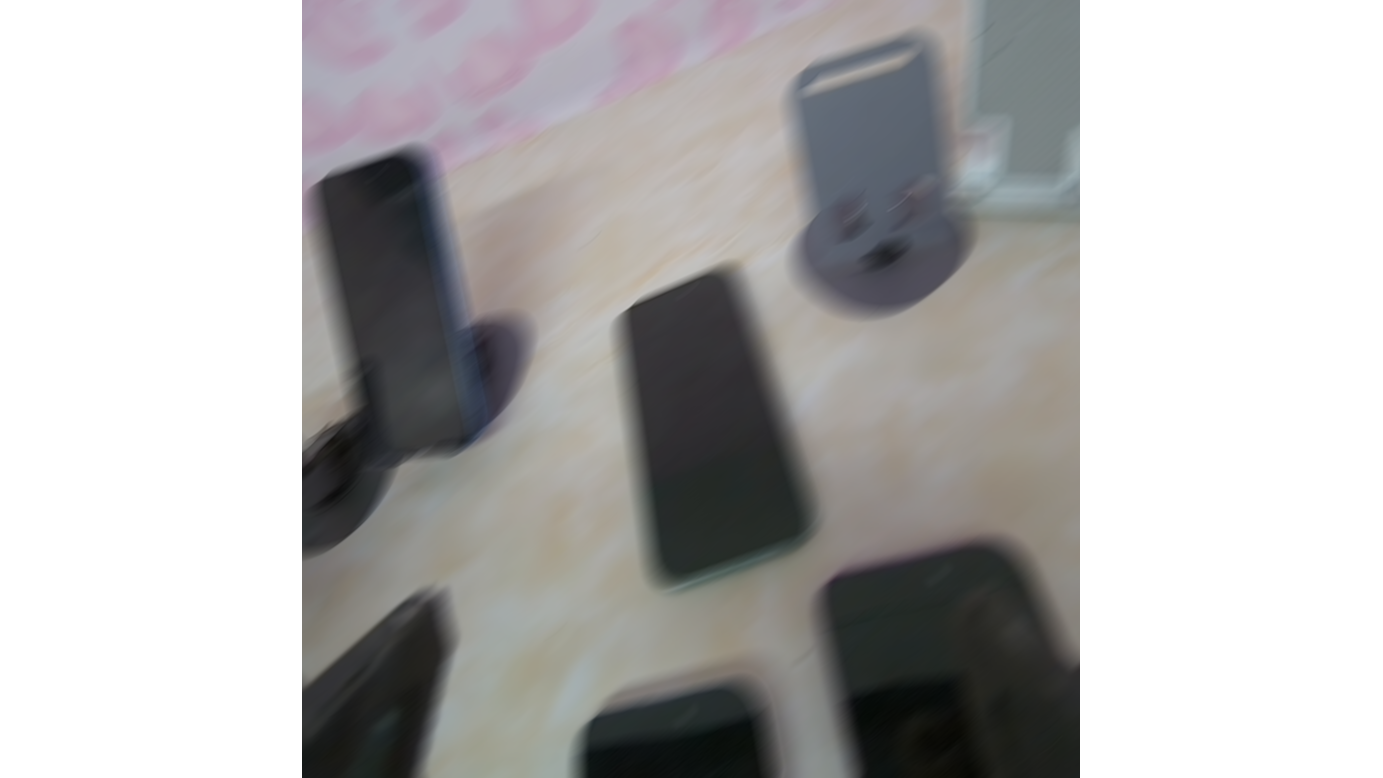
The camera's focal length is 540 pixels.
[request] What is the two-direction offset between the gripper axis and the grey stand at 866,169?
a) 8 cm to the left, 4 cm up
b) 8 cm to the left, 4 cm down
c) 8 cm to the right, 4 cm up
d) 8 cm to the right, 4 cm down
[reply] c
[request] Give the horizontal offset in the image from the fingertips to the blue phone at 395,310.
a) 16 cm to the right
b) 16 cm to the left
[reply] b
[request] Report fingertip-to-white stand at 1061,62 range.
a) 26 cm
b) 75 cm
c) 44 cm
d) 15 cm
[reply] a
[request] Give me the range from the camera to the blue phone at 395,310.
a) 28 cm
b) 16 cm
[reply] a
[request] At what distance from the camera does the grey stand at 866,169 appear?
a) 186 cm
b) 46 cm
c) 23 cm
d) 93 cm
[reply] c
